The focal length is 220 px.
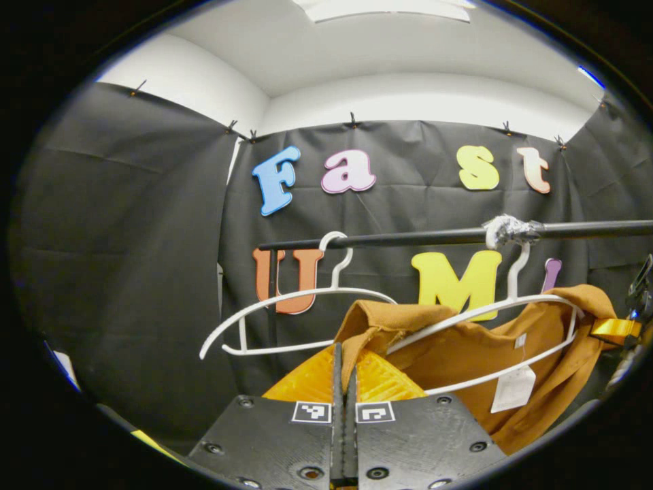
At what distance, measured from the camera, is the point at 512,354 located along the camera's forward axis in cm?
12.4

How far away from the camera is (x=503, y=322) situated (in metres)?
0.546

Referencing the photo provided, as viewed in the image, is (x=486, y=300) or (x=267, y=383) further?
(x=267, y=383)

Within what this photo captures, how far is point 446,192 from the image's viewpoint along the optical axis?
2.313 ft

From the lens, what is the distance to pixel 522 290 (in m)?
0.534

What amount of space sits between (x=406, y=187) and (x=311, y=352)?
2.637 ft

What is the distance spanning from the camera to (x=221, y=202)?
2.940 feet

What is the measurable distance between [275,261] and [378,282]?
1.378 feet

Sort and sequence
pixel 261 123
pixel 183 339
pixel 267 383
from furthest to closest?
pixel 261 123
pixel 267 383
pixel 183 339

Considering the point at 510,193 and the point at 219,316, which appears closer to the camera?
the point at 510,193

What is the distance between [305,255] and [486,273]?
26.00 inches

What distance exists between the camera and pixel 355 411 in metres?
0.062

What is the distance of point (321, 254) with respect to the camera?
791mm

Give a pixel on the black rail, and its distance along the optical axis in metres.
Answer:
(429, 237), 0.212 metres

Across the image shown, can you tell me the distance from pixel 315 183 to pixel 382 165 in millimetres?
279

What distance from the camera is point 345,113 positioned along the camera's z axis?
4.173 ft

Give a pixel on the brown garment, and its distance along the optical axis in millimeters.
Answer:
(490, 354), 131 millimeters

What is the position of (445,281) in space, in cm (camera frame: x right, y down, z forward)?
(39.6, 13.9, 65.6)

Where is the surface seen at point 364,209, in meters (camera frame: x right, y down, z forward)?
(0.140, -0.148, 0.798)
